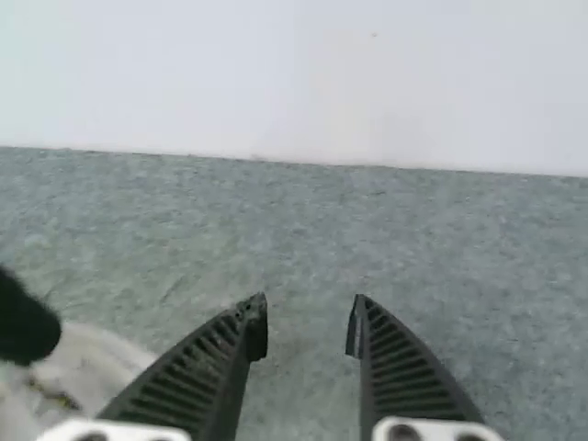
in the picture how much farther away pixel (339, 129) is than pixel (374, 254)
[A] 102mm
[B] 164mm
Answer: A
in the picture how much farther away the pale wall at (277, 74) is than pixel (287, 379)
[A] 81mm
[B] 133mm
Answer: B
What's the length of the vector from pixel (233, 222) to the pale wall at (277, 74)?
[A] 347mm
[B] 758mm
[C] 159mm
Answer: C
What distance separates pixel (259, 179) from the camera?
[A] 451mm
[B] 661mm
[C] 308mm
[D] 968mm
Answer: A
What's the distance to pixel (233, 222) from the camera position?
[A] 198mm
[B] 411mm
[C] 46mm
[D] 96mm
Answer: B
